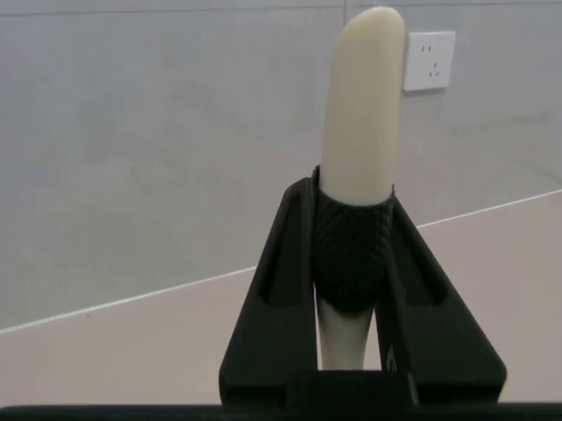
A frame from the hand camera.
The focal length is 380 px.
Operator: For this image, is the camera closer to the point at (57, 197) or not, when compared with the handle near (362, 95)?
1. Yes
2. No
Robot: 2.
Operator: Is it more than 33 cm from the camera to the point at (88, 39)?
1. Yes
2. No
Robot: 1.
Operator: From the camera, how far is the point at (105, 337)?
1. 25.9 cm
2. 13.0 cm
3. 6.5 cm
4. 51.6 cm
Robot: 4.
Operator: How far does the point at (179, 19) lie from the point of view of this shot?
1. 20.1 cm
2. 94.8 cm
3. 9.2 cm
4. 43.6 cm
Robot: 4.
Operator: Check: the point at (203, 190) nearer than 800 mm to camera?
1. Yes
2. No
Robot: 1.
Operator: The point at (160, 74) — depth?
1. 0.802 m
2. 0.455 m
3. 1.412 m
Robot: 2.
